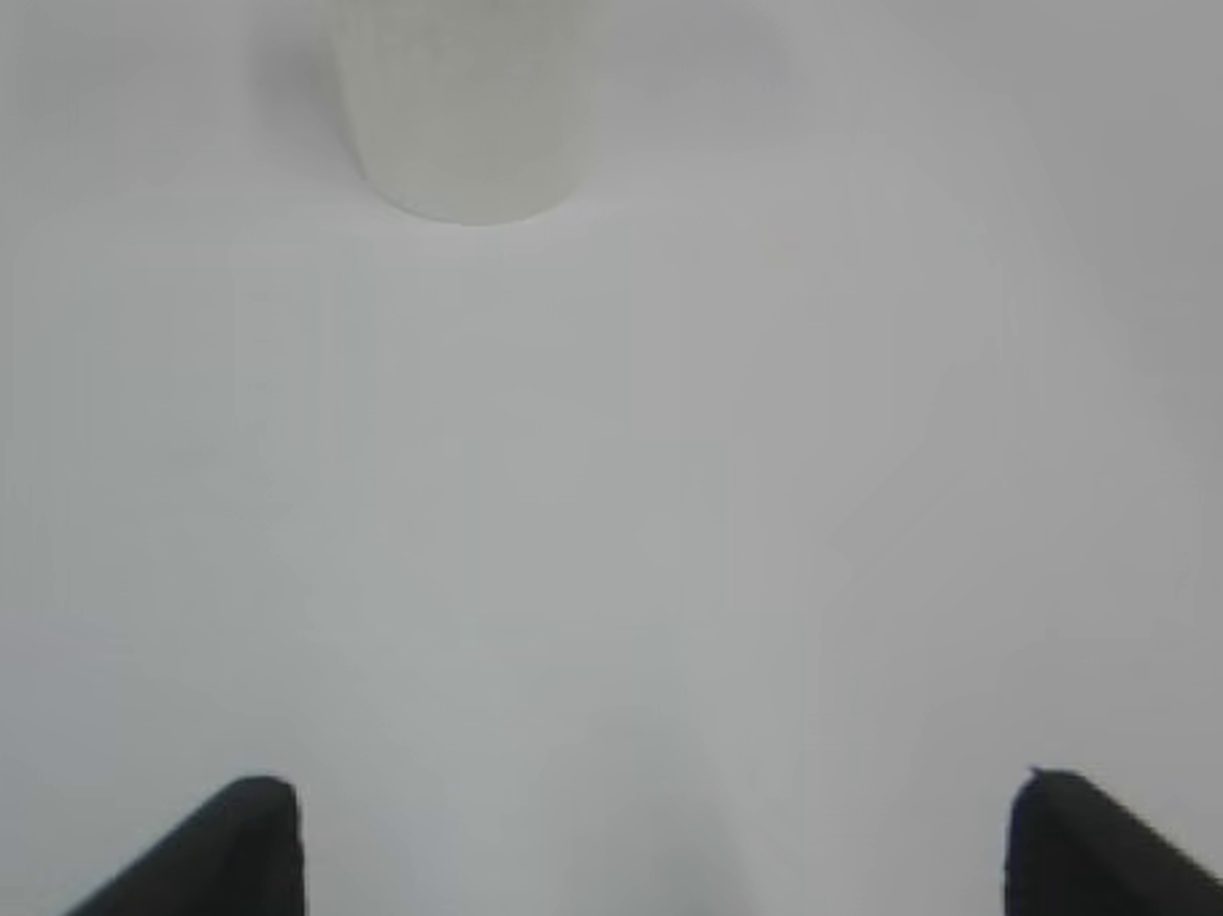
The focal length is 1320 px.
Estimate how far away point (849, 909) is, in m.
0.187
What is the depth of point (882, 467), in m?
0.245
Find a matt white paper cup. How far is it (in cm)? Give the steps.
Pixel: (467, 22)
Edge pixels: (340, 72), (596, 72)
Apparent size = 596 - 340 = 256 px
True size: about 5.2 cm
Distance from the camera = focal length * true size / apparent size = 1320 * 5.2 / 256 = 26.8 cm
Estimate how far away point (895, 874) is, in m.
0.191
